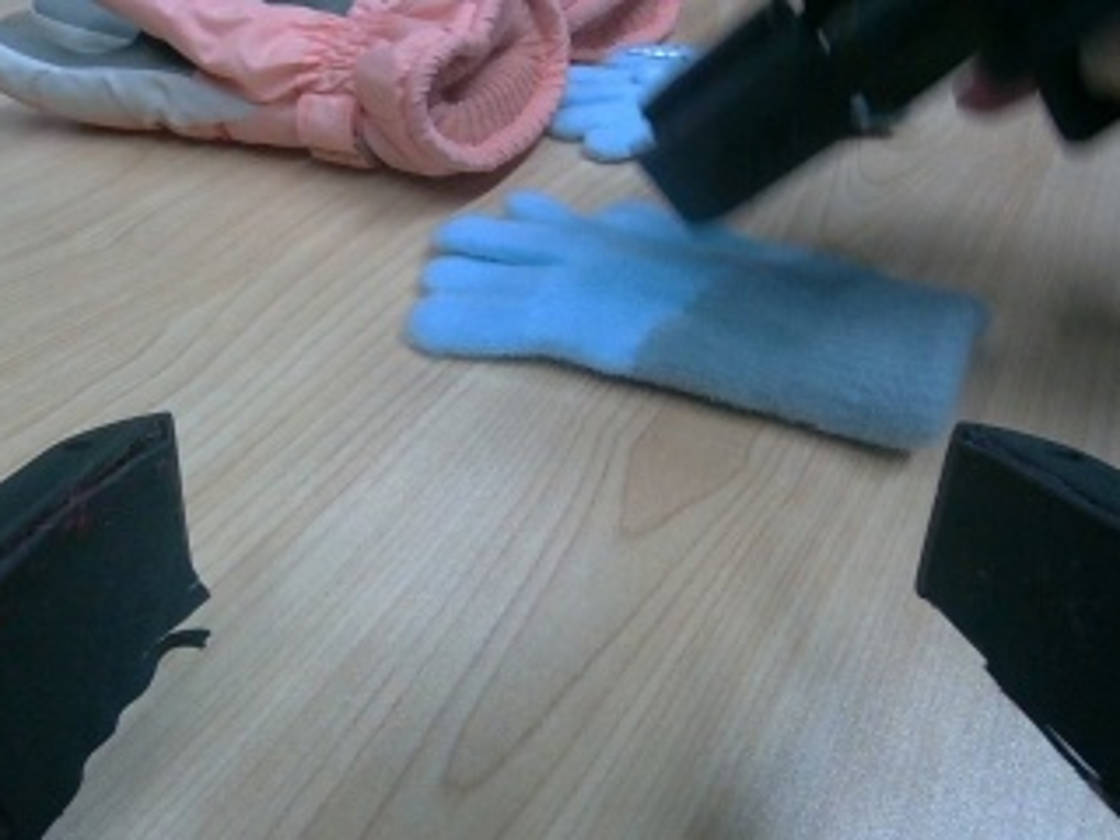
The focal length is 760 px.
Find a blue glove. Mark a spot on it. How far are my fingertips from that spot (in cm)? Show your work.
Where the fingertips would meet: at (552, 464), depth ≈ 11.2 cm
Blue glove: at (743, 323), depth ≈ 17.7 cm
Ahead = object depth - fingertip depth = 17.7 - 11.2 = 6.5 cm
Right of the fingertips ≈ 5.1 cm
Down from the fingertips ≈ -2.9 cm
Total distance = √(ahead² + right² + down²) = √(6.5² + 5.1² + (-2.9)²) = 8.8 cm
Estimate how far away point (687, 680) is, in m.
0.13
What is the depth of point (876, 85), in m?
0.14
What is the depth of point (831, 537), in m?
0.15
